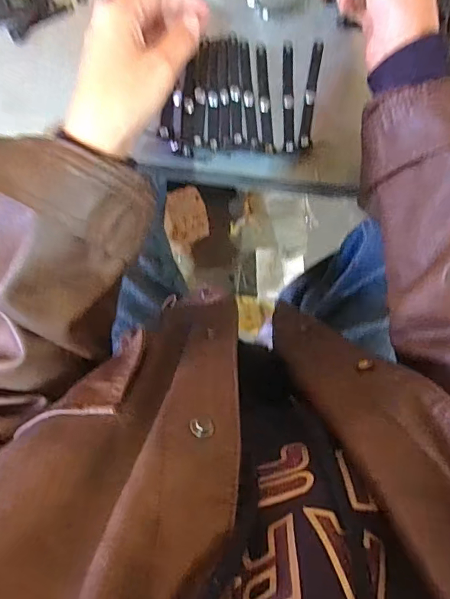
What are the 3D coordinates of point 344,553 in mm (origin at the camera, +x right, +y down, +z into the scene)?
(43, 91, 164)

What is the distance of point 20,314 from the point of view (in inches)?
10.22

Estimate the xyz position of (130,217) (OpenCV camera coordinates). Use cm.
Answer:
(-5.6, -4.9, 27.4)

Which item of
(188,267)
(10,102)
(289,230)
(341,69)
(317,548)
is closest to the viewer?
(317,548)

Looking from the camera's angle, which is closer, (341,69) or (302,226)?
(341,69)

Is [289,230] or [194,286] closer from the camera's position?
[289,230]

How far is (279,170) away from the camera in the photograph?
366 millimetres

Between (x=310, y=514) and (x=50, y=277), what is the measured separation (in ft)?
0.608

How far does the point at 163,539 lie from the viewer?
16.3 cm

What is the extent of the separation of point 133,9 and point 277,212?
0.776 meters

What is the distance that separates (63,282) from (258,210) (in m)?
0.809

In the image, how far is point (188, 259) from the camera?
115.2cm

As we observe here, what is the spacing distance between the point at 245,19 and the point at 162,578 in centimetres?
38.6

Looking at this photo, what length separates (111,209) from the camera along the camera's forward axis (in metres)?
0.260

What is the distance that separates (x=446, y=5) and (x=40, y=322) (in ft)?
1.347

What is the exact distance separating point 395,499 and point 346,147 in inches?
10.97

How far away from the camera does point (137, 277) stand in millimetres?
535

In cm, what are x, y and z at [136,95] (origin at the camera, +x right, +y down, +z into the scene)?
(-4.9, -11.4, 25.5)

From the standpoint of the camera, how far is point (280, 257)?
1.030 m

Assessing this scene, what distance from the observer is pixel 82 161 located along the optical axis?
9.66 inches

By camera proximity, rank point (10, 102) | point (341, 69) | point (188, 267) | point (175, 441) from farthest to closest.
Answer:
point (188, 267) > point (341, 69) > point (10, 102) > point (175, 441)

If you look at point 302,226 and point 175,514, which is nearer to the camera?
point 175,514

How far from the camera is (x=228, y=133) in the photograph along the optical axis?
360 millimetres
